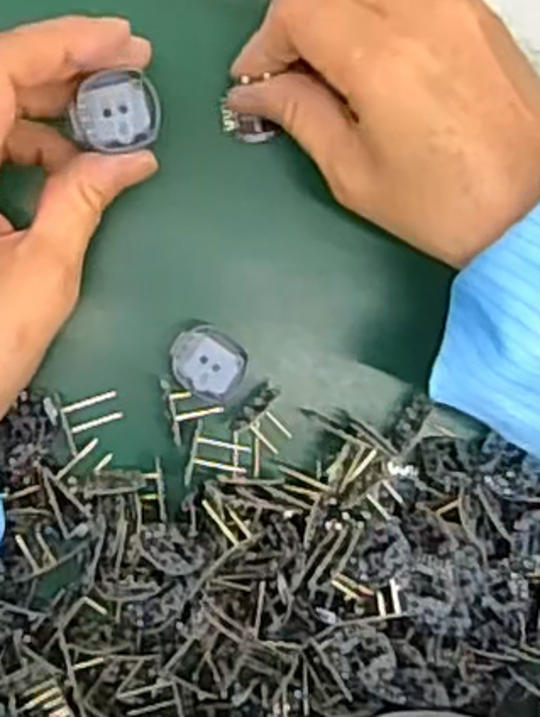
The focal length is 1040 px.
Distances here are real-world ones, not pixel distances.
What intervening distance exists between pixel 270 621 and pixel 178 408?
0.084m

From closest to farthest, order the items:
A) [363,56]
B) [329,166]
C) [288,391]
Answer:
[363,56] → [329,166] → [288,391]

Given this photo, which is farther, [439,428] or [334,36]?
[439,428]

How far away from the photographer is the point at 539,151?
0.327 metres

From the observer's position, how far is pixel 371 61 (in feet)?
1.004

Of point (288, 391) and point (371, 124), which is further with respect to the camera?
point (288, 391)

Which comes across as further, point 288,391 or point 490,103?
point 288,391

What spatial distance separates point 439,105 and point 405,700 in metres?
0.217

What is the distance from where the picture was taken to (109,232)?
0.381 m

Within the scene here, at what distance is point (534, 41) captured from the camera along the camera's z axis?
1.287 feet

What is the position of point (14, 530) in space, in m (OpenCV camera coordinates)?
(-0.092, 0.062, 0.370)

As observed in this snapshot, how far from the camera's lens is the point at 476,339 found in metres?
0.329

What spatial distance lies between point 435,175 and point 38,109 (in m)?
0.124

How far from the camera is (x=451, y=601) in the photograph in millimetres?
364

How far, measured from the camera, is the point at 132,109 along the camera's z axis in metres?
0.327

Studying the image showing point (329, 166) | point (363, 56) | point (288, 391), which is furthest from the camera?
point (288, 391)

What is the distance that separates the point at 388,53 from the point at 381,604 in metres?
0.190

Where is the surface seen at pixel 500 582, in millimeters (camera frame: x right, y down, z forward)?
(83, 81, 382)

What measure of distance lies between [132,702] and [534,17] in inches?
11.60

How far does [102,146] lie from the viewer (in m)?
0.324

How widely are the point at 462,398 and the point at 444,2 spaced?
0.119 meters

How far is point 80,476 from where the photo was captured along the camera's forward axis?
375mm

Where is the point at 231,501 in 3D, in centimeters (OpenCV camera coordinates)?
(-1.4, 5.1, 37.2)
